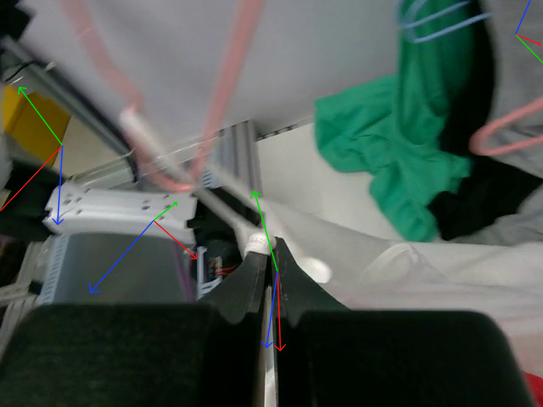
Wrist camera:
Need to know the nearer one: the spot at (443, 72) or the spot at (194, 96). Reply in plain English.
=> In the comparison between the spot at (443, 72) and the spot at (194, 96), the closer to the camera is the spot at (443, 72).
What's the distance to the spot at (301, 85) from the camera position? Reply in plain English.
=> Relative to the camera, the spot at (301, 85) sits at a depth of 26.5 inches.
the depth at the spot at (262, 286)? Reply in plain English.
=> The camera is separated from the spot at (262, 286) by 3.6 inches.
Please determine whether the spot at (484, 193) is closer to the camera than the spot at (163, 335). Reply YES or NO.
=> NO
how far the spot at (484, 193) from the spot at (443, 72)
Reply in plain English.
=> As the crow flies, the spot at (484, 193) to the spot at (443, 72) is 6.4 inches.
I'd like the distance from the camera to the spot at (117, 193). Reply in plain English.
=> The spot at (117, 193) lies at roughly 17.7 inches from the camera.
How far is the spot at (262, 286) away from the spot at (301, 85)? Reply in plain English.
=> A straight line from the spot at (262, 286) to the spot at (301, 85) would be 25.3 inches long.
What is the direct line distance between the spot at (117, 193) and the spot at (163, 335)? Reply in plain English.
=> Going straight from the spot at (117, 193) to the spot at (163, 335) covers 18.2 inches.
